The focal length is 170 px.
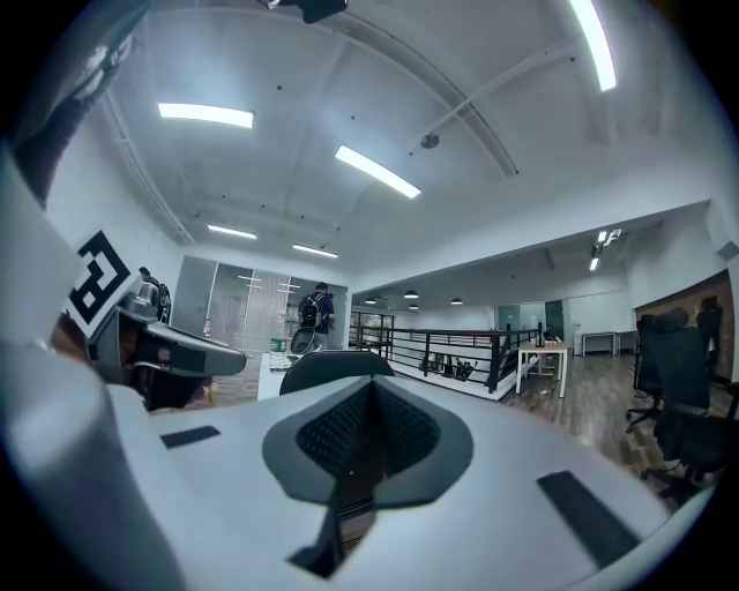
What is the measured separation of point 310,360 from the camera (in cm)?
53.8

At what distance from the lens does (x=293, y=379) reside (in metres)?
0.487

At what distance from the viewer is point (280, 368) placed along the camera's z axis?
0.875 metres
